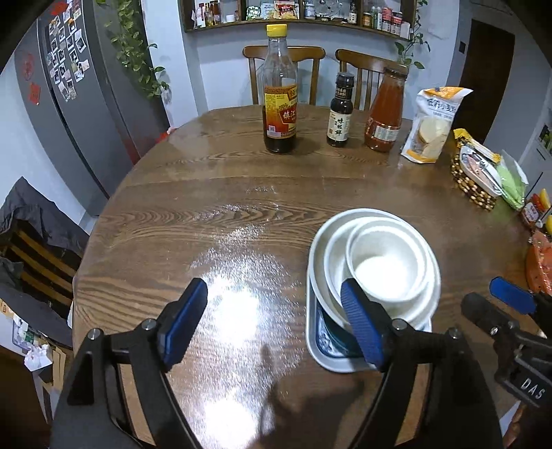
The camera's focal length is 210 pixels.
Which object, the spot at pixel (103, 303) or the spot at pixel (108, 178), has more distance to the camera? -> the spot at pixel (108, 178)
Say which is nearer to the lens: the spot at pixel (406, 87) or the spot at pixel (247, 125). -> the spot at pixel (247, 125)
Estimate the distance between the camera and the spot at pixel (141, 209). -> roughly 322mm
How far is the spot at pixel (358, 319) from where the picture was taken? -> roughly 90mm
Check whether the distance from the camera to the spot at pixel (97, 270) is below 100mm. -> no
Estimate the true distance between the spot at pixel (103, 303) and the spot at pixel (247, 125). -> roughly 479mm
